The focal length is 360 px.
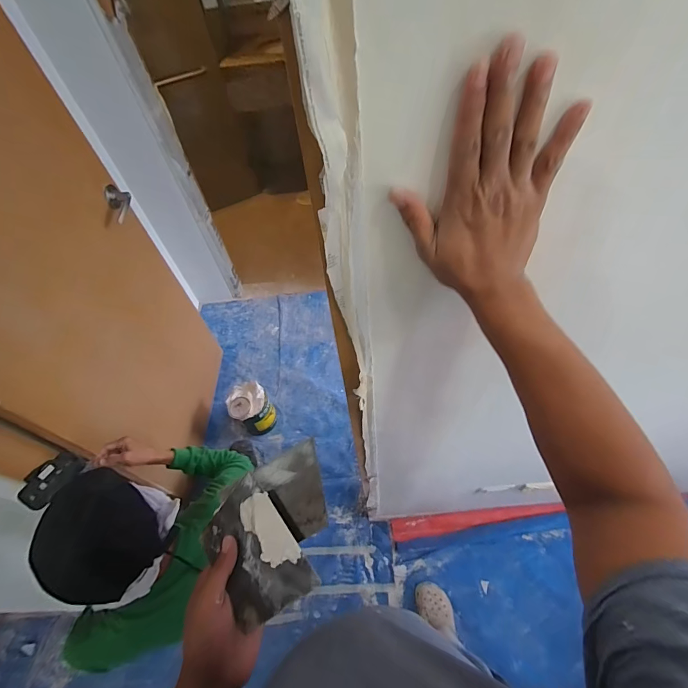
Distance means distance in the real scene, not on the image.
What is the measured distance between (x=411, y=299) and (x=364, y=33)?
0.790 ft

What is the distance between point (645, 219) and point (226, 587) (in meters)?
2.192

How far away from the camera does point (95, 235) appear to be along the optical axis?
1.076 m

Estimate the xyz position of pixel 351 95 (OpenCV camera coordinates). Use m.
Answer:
(0.005, -0.167, 0.242)

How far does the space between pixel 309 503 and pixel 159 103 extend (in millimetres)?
1638

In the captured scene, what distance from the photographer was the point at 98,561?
22.46 inches

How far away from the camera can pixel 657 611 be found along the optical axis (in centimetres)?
22.2

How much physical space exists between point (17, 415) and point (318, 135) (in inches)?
38.56

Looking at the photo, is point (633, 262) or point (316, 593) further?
point (633, 262)

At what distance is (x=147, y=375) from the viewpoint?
1.154 metres

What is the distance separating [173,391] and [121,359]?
224mm

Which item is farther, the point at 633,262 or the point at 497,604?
the point at 633,262

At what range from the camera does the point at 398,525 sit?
138.3 centimetres

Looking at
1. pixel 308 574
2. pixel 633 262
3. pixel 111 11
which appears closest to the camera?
pixel 308 574

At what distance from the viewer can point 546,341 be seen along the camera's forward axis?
1.056 feet

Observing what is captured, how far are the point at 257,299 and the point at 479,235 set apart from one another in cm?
195.7

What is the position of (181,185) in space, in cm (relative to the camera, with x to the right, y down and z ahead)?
(-69.6, -67.9, 154.0)

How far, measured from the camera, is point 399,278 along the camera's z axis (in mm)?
381

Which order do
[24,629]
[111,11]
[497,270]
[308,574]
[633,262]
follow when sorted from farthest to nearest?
1. [633,262]
2. [24,629]
3. [111,11]
4. [308,574]
5. [497,270]

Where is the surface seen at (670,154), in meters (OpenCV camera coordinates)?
(1.453, -0.840, 1.594)

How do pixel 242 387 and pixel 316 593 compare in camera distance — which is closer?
pixel 316 593

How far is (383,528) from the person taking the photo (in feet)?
4.542

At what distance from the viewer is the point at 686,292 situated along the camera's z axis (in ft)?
5.169
